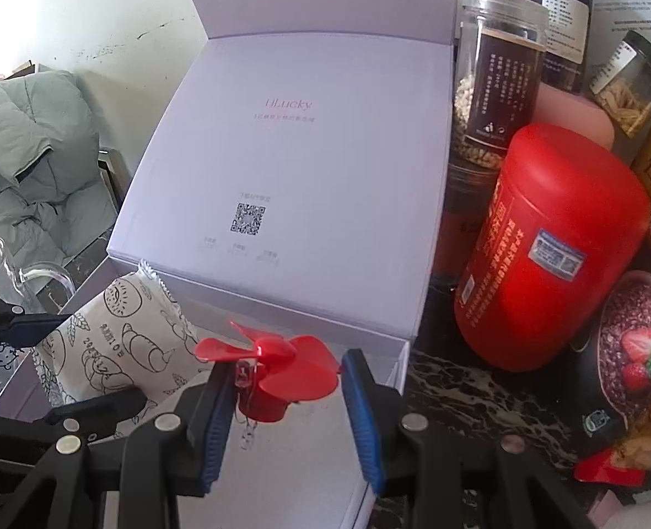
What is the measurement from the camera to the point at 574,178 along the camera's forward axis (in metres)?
0.128

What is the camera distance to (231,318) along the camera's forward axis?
0.210 meters

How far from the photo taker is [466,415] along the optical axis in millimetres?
198

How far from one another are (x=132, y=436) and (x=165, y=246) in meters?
0.165

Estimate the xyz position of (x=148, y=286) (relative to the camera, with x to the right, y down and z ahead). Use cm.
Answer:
(-9.1, 1.1, 15.7)

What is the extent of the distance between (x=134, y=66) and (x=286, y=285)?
23.40 inches

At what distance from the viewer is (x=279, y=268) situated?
0.627ft

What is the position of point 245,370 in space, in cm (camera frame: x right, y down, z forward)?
(-2.6, 3.5, 10.6)

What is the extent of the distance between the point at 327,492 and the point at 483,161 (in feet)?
0.743

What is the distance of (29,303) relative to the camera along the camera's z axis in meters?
0.171

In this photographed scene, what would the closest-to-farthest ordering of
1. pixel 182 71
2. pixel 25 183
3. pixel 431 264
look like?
pixel 431 264, pixel 182 71, pixel 25 183

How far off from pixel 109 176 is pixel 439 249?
2.835 ft

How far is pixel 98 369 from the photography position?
0.410 feet

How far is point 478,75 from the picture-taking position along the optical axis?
16.8 centimetres

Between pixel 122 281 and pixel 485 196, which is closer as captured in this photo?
pixel 122 281

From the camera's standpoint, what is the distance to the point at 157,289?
0.160 meters

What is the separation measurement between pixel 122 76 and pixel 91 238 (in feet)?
1.228

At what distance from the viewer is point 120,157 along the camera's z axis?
695mm

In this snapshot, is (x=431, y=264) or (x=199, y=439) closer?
(x=199, y=439)

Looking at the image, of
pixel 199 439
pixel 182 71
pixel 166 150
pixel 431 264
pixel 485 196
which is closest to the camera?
pixel 199 439

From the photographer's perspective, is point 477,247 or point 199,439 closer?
point 199,439

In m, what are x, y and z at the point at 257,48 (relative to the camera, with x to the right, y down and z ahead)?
(-0.053, -0.184, 0.241)
